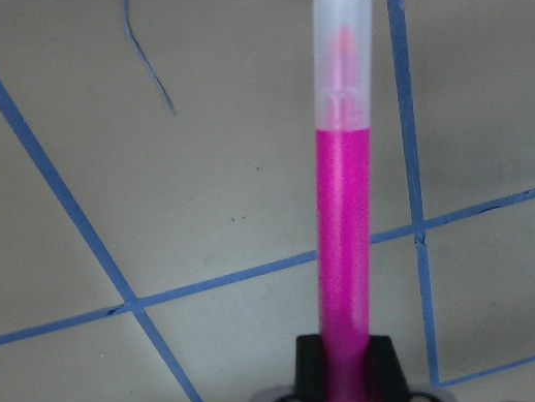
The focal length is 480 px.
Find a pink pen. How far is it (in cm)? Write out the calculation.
Position in the image: (343, 10)
Edges: (319, 212), (368, 212)
Apparent span = 368 - 319 = 49 px
Real span ~ 1.4 cm
Depth = focal length * real span / apparent span = 480 * 1.4 / 49 = 13.7 cm
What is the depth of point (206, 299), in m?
0.40
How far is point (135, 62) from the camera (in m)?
0.28
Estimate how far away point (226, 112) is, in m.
0.31
